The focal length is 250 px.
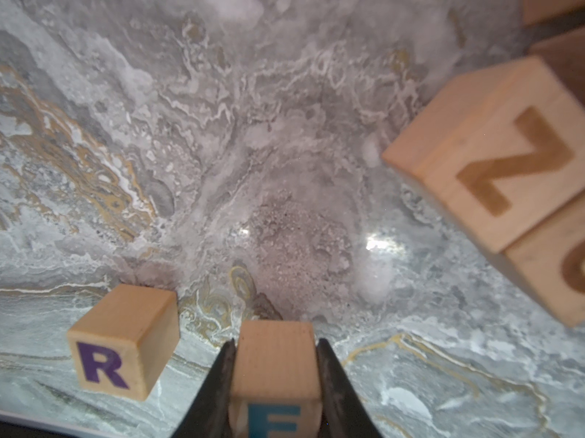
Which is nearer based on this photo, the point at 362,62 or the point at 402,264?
the point at 362,62

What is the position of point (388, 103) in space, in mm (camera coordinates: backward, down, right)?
(-81, -35, 30)

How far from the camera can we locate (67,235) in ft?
0.343

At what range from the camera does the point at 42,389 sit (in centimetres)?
14.4

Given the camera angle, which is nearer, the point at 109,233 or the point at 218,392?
the point at 218,392

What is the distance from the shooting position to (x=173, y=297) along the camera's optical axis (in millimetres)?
110

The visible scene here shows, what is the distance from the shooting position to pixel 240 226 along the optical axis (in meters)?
0.099

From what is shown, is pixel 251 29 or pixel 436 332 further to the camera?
pixel 436 332

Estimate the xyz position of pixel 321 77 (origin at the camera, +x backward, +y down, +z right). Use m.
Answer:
(-0.079, -0.042, 0.009)

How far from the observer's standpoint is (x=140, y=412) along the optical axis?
0.146 meters

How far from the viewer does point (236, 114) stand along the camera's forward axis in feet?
0.276

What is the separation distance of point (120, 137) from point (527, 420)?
0.700 feet

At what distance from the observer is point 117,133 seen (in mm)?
88

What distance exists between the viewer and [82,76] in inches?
3.20

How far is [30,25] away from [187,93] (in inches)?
2.31

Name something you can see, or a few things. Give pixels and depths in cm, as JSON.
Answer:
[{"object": "marble table", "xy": [186, 151], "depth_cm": 8.9}]

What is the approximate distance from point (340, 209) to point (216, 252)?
5.4cm
